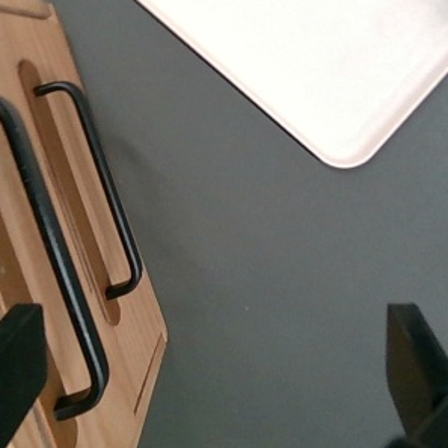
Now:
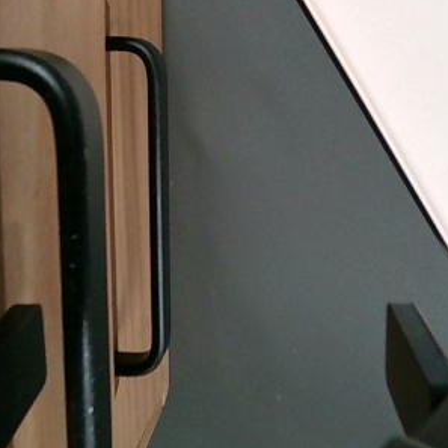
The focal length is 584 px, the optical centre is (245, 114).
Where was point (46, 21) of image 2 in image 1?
[4, 85]
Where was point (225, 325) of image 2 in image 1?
[192, 268]
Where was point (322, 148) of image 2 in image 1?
[215, 121]
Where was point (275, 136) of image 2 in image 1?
[181, 124]
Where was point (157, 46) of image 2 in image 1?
[76, 83]
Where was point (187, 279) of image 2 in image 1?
[155, 245]
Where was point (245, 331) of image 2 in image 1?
[207, 268]
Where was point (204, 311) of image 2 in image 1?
[174, 264]
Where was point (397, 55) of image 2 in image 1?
[243, 42]
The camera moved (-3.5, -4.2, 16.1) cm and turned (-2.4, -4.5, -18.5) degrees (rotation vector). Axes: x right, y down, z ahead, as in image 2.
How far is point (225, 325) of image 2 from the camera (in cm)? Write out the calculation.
Same point in image 1: (192, 268)
Lens distortion: small
Corrected for the turn = (192, 268) rotated by (2.4, 4.5, 18.5) degrees = (196, 225)
Parallax in y = 225 − 325 = -100 px
Pixels from centre = 225 − 114 = 111 px
Depth = (focal length × move down − pixels from centre × move ahead) ÷ parallax = (584 × (-4.2) − 111 × 16.1) ÷ (-100) = (-2452.8 − 1787.1) ÷ (-100) = -4239.9 ÷ (-100) = 42.4 cm
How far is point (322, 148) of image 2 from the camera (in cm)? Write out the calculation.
Same point in image 1: (215, 121)
Lens distortion: small
Corrected for the turn = (215, 121) rotated by (2.4, 4.5, 18.5) degrees = (263, 94)
Parallax in x = 263 − 322 = -59 px
Pixels from centre = 263 − 245 = 18 px
Depth = (focal length × move right − pixels from centre × move ahead) ÷ parallax = (584 × (-3.5) − 18 × 16.1) ÷ (-59) = (-2044 − 289.8) ÷ (-59) = -2333.8 ÷ (-59) = 39.6 cm
